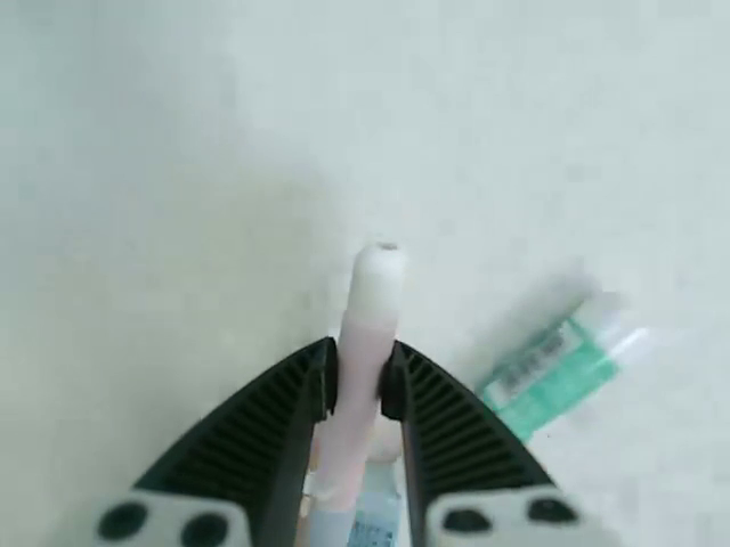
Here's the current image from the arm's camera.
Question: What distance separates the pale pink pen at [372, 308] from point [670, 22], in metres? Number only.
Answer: 0.120

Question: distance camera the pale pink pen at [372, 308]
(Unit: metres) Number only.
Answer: 0.128

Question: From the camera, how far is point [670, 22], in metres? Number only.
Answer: 0.149

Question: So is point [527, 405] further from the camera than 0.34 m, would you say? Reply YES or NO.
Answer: NO

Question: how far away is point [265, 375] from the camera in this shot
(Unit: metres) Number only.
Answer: 0.115

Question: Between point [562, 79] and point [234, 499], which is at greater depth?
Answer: point [562, 79]

